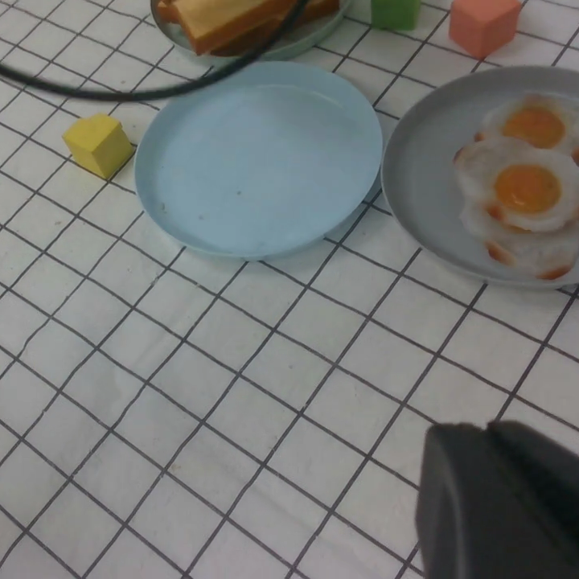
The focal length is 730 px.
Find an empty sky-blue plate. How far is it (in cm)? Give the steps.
Position in the image: (260, 160)
Opposite edges: (148, 214), (374, 113)
Apparent size = sqrt((374 - 148)**2 + (214 - 113)**2) = 248 px
Physical size ~ 18.4 cm
Distance from the camera = focal length * physical size / apparent size = 730 * 18.4 / 248 = 54.2 cm
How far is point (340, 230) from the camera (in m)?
0.51
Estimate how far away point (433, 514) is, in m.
0.09
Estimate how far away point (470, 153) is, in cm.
49.1
